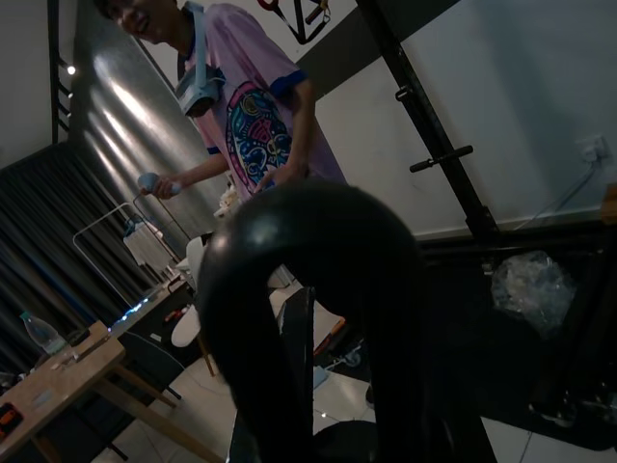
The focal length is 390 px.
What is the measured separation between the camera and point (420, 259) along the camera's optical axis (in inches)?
2.55

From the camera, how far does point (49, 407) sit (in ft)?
4.273

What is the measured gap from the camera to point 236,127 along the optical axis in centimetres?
105.0

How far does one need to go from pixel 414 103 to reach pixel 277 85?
27.68 inches

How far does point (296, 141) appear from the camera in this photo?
3.216 ft

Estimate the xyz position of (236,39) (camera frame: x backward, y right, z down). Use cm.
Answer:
(-98.7, -18.5, -47.3)

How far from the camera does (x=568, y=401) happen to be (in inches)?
36.58

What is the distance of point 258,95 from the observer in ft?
3.310

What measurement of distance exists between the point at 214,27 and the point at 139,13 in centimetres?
21.4

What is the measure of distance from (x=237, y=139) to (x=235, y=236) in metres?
1.043

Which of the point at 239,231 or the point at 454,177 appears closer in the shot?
the point at 239,231

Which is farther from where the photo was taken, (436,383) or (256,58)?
(256,58)

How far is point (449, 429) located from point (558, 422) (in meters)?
1.167

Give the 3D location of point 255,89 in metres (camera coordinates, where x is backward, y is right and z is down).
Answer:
(-1.009, -0.139, -0.353)

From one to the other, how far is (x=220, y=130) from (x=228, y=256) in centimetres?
109.9

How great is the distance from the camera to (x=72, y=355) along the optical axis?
5.642ft

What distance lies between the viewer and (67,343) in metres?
1.783

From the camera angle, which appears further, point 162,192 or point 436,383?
point 162,192

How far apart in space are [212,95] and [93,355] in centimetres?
118.0

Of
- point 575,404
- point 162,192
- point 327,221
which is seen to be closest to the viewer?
point 327,221

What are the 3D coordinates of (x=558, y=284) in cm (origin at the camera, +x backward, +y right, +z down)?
(-127.5, 81.6, 19.1)

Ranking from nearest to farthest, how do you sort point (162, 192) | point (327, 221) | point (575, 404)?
point (327, 221), point (575, 404), point (162, 192)

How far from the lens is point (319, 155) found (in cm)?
108.5
